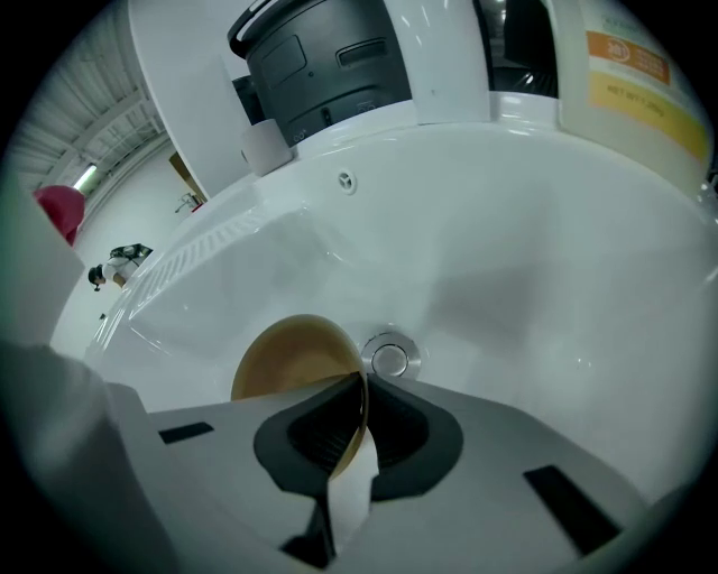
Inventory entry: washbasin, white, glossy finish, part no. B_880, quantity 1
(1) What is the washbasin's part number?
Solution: The washbasin's part number is B_880.
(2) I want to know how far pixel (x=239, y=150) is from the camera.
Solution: Roughly 39.7 cm.
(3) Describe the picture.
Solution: A fisheye view shows a gripper holding a tan, round dish over a white sink with a metal drain, with containers along the rim and a person in the background.
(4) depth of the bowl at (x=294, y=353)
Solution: Roughly 13.7 cm.
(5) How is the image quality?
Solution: The image has strong fisheye distortion with dark corners and looks a bit soft.
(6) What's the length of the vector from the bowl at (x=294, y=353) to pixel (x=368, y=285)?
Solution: Roughly 10.8 cm.
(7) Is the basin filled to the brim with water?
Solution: No, the basin isn't full of water.
